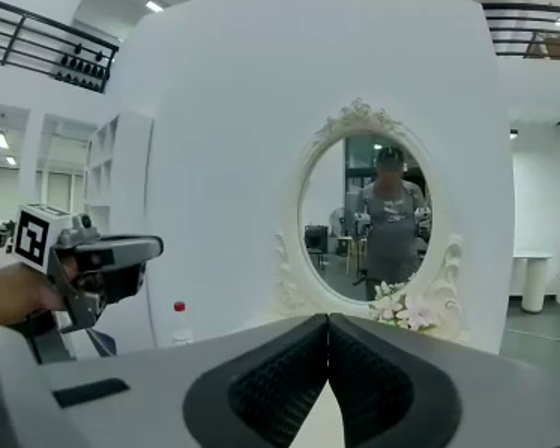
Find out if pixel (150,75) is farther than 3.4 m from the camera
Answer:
no
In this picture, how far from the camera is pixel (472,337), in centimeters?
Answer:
48.1 cm
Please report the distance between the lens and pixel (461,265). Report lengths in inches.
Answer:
19.6 in
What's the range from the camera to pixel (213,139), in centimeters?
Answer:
109.1 cm
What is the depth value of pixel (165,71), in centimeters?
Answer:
149.3 cm
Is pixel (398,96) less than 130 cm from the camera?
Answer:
yes
